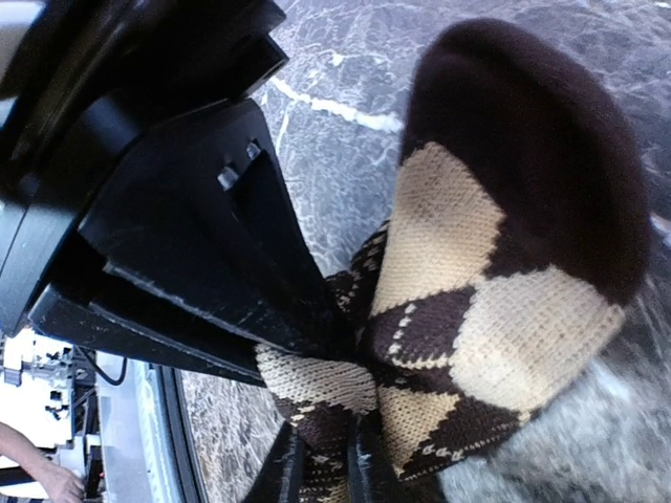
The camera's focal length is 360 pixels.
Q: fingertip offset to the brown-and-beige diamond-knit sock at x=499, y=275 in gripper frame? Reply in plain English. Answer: The fingertips need to go 3.6 cm to the right, 5.3 cm up and 0.2 cm back.
